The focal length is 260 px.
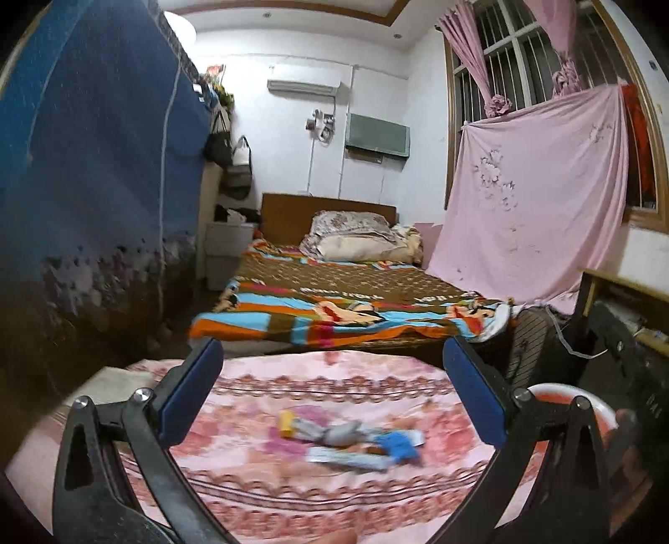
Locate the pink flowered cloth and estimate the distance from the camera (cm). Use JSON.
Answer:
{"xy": [292, 401], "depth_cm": 26.7}

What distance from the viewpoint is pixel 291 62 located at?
2238 mm

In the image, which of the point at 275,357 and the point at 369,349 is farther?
the point at 369,349

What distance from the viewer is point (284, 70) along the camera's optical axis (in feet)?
7.012

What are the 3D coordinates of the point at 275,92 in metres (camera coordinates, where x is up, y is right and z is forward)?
(1.903, -0.598, 2.302)

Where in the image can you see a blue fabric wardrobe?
(96, 189)

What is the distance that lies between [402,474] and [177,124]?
60.60 inches

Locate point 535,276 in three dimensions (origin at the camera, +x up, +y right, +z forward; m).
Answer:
(-0.049, 1.071, 1.022)

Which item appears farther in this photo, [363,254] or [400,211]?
[400,211]

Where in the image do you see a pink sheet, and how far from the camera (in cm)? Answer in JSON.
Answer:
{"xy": [535, 200], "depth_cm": 103.6}

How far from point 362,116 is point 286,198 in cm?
123.5

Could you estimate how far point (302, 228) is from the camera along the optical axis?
8.316 feet

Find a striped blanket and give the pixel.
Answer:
(335, 310)

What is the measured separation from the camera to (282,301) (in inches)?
35.80

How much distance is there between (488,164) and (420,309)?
118.8 centimetres

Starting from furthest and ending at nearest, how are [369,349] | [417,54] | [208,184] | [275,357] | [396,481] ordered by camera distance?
[417,54] > [208,184] > [369,349] > [275,357] > [396,481]

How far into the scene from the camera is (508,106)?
1.129 metres

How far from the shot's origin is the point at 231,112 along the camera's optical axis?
2.271m

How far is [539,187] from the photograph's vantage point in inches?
39.50

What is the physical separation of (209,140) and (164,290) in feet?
3.808

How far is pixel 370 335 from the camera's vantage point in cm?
72.9
